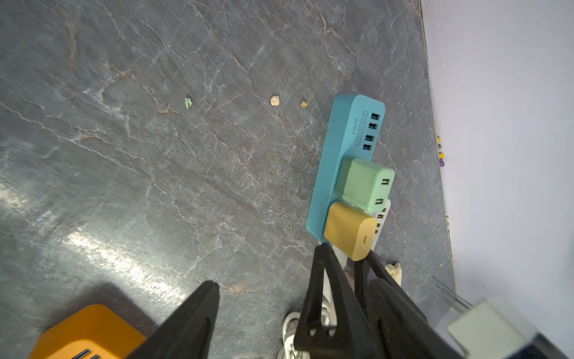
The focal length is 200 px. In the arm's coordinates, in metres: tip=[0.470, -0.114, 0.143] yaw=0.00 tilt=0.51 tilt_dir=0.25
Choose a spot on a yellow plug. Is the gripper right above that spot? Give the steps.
Yellow plug: pixel (349, 227)
Going straight down, the gripper lands at: (227, 190)
Offset right in the picture ≈ 0.099 m
Offset up in the picture ≈ -0.030 m
Picture right, in the arm's axes = (cos(yaw), sin(yaw)) = (cos(0.00), sin(0.00)) = (1.000, 0.000)
Picture up, in the arm's axes = (-sin(yaw), cos(yaw)) = (0.000, 1.000)
Move = offset right · picture right + offset up · picture up = 0.099 · (1.000, 0.000) + (-0.030) · (0.000, 1.000) = (0.099, -0.030) m
Goal = tip + move = (0.470, -0.114) + (0.099, -0.030) = (0.569, -0.144) m
Distance to move = √(0.099² + (-0.030)²) = 0.103 m
Lined up (within 0.02 m)? 0.103 ≥ 0.02, so no
